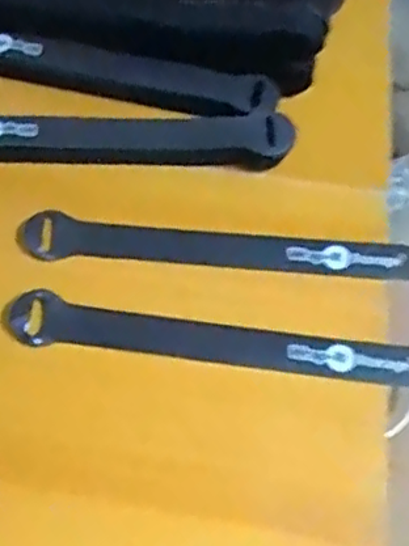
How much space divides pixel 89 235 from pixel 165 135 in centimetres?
6.8

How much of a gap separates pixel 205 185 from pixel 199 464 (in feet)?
0.466

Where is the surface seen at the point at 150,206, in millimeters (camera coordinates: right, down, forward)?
(-29, -36, 389)

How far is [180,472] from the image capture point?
1.121ft

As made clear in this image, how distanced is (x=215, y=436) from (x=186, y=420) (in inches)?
0.59

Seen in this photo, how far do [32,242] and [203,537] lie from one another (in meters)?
0.165

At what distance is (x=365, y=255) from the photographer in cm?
38.7

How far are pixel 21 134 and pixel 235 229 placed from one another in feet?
0.419

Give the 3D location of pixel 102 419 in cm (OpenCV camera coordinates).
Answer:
(-4.8, 6.8, 34.7)

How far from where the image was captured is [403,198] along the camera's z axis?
826 mm

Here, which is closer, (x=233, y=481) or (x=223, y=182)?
(x=233, y=481)

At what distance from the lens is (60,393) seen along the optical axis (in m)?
0.352

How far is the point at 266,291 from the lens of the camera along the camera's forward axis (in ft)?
1.237

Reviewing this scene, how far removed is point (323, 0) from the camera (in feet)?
1.356

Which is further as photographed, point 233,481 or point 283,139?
point 283,139

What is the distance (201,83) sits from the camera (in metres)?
0.413

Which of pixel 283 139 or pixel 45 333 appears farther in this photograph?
pixel 283 139

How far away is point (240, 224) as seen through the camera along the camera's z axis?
15.16 inches

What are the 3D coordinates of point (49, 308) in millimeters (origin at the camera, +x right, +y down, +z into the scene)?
(-78, 18, 366)

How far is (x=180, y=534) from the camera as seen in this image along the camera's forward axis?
0.333 metres
